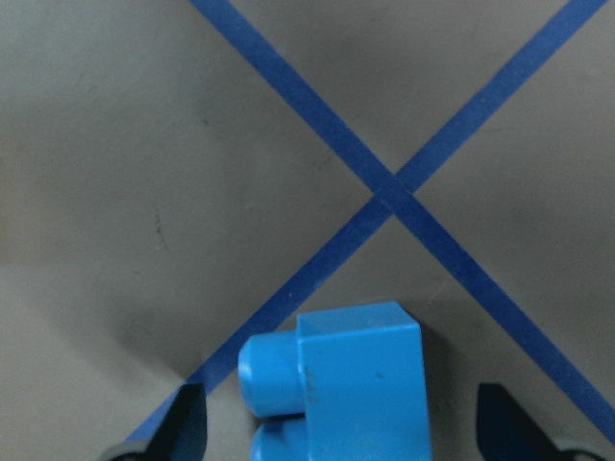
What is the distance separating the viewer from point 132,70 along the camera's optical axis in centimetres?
15.8

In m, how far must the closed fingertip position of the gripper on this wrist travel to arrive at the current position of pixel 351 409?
0.023

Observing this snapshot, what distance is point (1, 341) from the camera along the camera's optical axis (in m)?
0.162

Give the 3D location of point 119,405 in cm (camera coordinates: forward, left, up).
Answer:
(16.5, 7.1, -6.5)

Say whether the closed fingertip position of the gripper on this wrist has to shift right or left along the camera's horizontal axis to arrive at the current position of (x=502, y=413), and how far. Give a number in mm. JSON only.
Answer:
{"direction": "right", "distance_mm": 43}

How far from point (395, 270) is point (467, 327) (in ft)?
0.117

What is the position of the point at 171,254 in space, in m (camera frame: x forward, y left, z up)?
(0.163, 0.051, -0.008)

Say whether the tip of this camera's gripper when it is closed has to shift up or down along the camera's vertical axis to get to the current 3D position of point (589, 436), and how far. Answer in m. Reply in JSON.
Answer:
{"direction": "down", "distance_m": 0.023}

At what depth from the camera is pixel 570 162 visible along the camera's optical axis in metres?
0.167

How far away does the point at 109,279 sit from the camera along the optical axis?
0.533ft

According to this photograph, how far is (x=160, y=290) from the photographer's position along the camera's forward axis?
16.3 centimetres

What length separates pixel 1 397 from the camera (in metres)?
0.163

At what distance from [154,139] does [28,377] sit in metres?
0.099

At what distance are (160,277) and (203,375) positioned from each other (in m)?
0.040

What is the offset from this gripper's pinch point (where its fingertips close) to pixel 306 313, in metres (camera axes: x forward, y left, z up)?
(0.005, 0.014, 0.027)

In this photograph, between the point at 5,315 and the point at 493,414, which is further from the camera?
the point at 5,315

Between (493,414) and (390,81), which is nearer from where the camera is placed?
(493,414)

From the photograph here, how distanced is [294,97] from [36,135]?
9.3cm

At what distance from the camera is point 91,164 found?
0.523ft

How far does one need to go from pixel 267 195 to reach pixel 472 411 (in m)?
0.114

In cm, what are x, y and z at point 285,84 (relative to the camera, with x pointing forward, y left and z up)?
(16.1, 0.9, 5.3)

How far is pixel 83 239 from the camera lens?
161mm

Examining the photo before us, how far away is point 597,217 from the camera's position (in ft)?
0.555

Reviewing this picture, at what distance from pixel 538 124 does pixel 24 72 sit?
0.612ft
